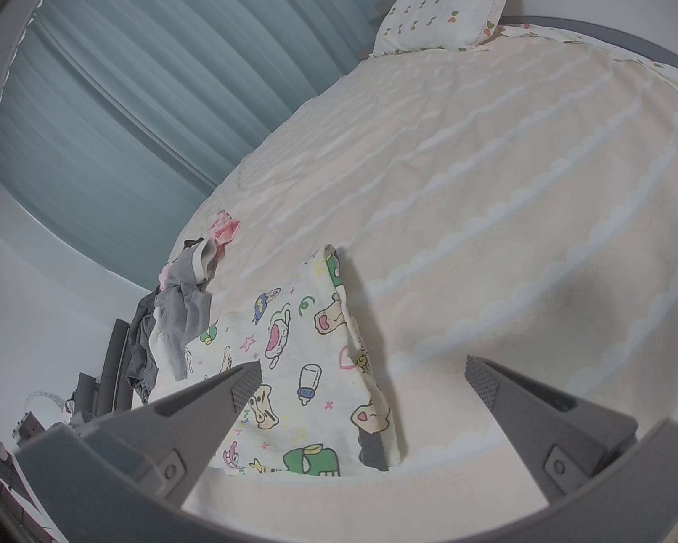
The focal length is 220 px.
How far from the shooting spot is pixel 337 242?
0.276 m

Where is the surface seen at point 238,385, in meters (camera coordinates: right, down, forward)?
(-0.040, 0.045, 0.078)

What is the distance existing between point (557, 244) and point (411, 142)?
24.3 centimetres

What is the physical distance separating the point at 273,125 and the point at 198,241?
0.990m

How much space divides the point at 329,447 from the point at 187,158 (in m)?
1.764

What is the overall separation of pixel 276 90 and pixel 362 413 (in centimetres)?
156.4

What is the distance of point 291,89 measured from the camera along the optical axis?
1.070 metres

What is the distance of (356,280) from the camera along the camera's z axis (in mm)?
231

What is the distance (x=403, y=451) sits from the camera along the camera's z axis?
5.22 inches

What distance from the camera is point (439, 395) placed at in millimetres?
139

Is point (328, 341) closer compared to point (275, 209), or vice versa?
point (328, 341)

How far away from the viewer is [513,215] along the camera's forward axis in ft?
0.508

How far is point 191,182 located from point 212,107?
56.4cm

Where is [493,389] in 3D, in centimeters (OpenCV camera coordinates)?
(5.9, 4.7, 6.7)

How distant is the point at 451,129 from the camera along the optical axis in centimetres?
24.1

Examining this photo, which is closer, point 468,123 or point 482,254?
point 482,254

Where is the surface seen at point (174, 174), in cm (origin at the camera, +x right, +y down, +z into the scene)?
(-120.7, -67.4, 127.8)

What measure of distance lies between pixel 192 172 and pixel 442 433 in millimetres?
1824

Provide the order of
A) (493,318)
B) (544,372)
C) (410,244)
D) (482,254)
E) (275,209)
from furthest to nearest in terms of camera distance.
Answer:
(275,209) → (410,244) → (482,254) → (493,318) → (544,372)

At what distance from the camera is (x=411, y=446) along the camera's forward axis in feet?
0.433

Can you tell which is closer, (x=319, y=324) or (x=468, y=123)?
(x=319, y=324)

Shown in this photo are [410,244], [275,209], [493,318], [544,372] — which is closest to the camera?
[544,372]

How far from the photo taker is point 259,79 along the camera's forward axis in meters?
0.979
